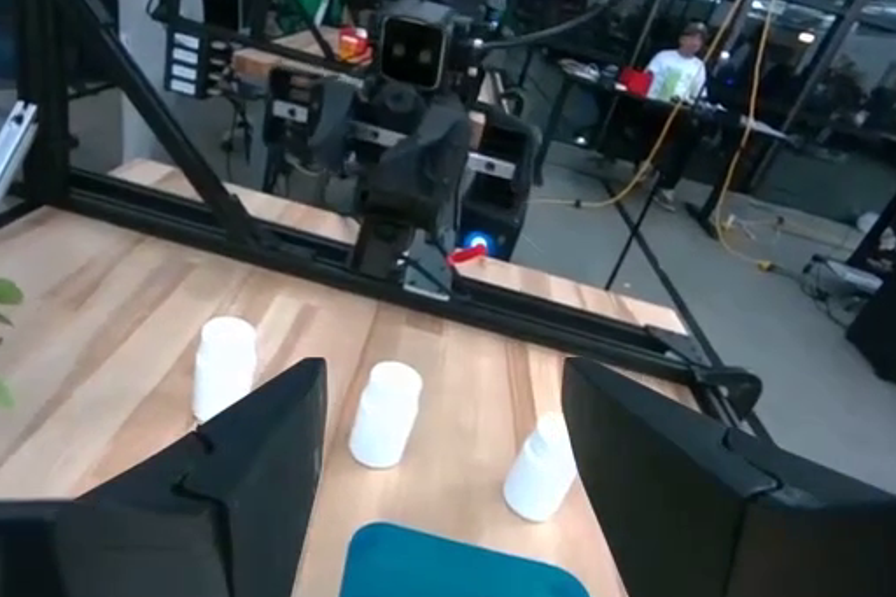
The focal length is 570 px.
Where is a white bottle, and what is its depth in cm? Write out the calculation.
Pixel: (541, 475)
Edge pixels: (520, 455), (573, 482)
Apparent size = √((573 - 520)² + (482 - 455)²) = 59 px
Actual size ≈ 3.9 cm
Distance = focal length · actual size / apparent size = 570 · 3.9 / 59 = 37.7 cm
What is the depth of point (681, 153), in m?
4.577
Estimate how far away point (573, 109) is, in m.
4.803
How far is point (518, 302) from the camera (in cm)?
64.9
